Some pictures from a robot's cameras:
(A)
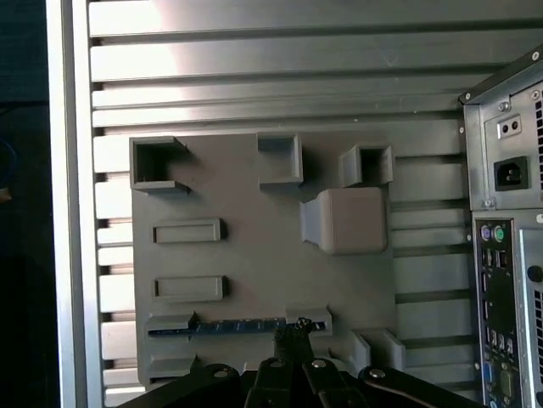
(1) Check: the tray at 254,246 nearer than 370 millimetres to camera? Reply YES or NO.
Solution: YES
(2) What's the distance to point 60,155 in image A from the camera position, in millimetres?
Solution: approximately 285 millimetres
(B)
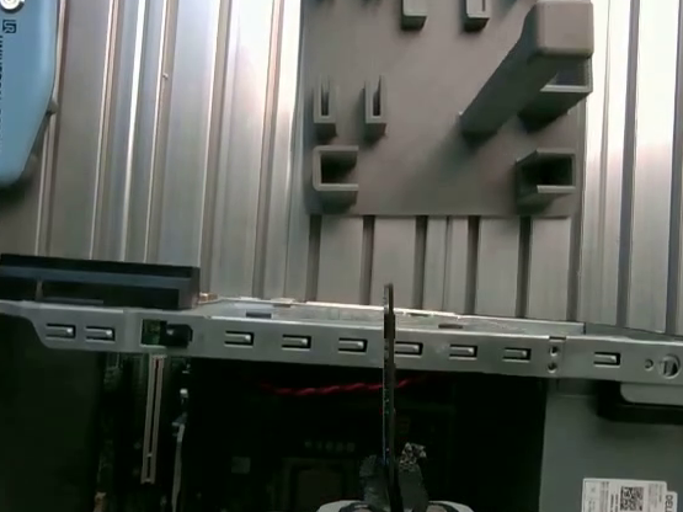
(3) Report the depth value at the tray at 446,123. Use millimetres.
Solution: approximately 362 millimetres
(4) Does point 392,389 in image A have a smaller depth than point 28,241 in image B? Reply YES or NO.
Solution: YES
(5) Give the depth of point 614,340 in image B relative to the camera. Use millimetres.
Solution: approximately 193 millimetres
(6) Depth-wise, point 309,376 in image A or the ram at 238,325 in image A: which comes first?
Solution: point 309,376 in image A
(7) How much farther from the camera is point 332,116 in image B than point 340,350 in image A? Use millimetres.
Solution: 61 millimetres
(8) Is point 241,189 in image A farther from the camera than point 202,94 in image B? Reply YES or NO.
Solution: NO
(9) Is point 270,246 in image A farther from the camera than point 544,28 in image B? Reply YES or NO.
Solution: YES
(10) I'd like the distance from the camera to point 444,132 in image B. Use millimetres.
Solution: approximately 362 millimetres
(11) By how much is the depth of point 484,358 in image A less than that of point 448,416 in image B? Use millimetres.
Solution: 69 millimetres
